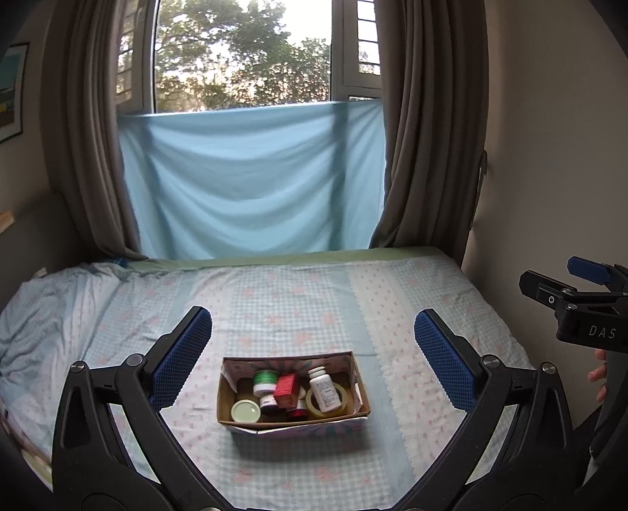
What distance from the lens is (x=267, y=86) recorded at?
88.9 centimetres

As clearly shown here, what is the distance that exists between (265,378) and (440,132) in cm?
103.3

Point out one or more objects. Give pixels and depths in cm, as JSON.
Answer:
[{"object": "bed", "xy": [314, 298], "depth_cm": 80.9}]

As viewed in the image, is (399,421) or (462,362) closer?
(462,362)

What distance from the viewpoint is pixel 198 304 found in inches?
29.94

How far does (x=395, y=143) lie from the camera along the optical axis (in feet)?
2.88

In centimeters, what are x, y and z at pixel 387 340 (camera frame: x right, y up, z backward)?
(21.5, -29.7, -65.3)

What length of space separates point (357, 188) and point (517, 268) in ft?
2.72

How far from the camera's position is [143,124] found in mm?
828

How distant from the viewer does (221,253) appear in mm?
1216

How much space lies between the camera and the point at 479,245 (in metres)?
0.97

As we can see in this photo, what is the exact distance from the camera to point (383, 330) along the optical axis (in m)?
0.69

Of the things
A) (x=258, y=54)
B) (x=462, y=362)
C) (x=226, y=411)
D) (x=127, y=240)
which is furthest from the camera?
(x=127, y=240)

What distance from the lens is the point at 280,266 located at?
944 mm

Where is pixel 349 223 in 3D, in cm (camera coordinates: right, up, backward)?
(17.3, 8.8, -123.0)

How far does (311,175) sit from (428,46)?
2.519 feet

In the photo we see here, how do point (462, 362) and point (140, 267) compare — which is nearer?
point (462, 362)

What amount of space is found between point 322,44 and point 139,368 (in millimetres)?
1188
